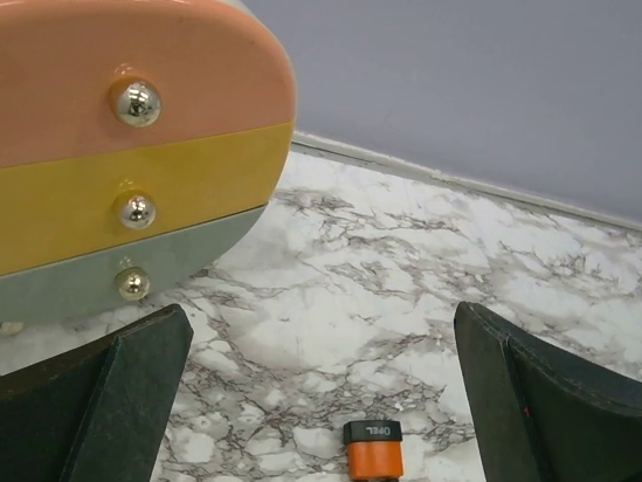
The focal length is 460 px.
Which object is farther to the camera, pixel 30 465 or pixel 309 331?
pixel 309 331

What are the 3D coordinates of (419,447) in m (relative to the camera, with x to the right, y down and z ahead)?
(0.084, 0.176, 0.380)

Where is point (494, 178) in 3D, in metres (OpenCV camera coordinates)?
(0.259, -0.093, 0.674)

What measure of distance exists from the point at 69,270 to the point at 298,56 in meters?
0.352

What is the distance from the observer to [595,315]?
56.0 cm

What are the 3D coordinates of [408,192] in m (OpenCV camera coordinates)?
(0.113, -0.062, 0.586)

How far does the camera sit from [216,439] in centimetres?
33.6

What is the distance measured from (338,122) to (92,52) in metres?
0.420

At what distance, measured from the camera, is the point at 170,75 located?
0.227m

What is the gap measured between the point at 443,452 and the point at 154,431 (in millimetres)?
330

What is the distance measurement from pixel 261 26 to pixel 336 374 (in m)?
0.280

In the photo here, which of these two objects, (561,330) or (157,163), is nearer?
(157,163)

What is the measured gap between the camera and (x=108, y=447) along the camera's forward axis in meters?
0.098

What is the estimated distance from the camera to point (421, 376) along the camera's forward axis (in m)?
0.424

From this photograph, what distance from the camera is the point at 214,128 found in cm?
26.8

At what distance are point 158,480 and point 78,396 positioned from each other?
0.872 feet

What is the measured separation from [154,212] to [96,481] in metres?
0.200

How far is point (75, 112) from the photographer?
213mm

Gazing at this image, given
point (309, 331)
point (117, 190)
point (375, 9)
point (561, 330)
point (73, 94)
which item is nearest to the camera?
point (73, 94)

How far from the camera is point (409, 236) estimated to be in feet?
1.760

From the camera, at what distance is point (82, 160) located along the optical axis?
233 mm

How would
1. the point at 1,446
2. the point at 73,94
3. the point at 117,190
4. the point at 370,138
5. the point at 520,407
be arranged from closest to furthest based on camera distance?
the point at 1,446, the point at 520,407, the point at 73,94, the point at 117,190, the point at 370,138

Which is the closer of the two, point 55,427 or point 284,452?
point 55,427
